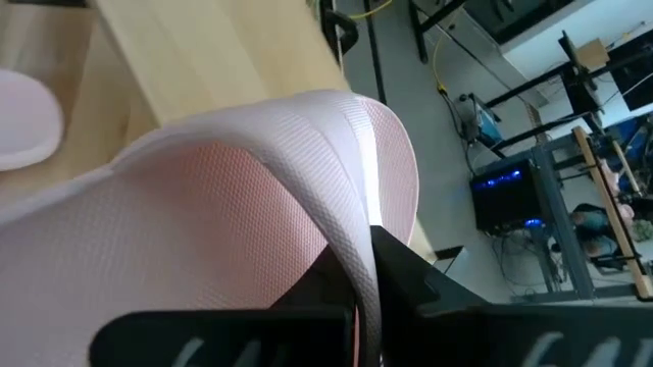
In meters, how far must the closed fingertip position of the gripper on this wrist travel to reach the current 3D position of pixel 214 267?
0.058

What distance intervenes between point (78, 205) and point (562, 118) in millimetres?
3480

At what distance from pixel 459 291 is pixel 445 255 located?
14.85 inches

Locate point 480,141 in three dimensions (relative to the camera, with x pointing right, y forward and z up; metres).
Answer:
(1.390, 3.129, 0.406)

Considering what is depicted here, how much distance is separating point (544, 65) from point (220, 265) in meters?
5.953

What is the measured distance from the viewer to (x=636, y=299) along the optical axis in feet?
7.358

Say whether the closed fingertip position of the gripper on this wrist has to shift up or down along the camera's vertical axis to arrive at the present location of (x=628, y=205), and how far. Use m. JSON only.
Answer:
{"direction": "down", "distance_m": 0.144}

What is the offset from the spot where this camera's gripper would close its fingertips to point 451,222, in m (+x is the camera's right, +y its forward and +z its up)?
(0.859, 2.326, -0.268)

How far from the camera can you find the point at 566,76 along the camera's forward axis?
2.723m

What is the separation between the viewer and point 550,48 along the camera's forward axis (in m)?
4.657

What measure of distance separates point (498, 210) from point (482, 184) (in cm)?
27.0

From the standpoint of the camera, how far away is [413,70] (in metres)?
2.880

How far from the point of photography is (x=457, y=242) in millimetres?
2400

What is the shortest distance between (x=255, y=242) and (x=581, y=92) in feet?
10.640

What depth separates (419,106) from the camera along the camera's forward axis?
272.3cm

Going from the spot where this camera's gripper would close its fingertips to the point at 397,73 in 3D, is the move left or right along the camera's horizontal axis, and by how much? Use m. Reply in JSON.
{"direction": "right", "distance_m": 0.503}

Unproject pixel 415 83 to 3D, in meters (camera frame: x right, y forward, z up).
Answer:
(0.704, 2.826, 0.864)

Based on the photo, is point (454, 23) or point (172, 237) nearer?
point (172, 237)

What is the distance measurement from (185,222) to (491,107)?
384.7cm

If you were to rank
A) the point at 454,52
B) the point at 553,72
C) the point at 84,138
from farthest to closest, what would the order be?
the point at 454,52 > the point at 553,72 > the point at 84,138

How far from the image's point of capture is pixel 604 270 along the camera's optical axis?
283.0cm

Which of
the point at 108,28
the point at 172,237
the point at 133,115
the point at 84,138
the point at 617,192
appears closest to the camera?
the point at 172,237

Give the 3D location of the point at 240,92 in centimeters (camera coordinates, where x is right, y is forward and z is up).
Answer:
(-6.9, 24.3, 6.8)

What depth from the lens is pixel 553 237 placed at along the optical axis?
272.9 centimetres

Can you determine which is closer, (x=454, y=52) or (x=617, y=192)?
(x=617, y=192)

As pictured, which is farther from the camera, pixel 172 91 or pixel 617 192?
pixel 617 192

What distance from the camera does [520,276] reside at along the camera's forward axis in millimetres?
2903
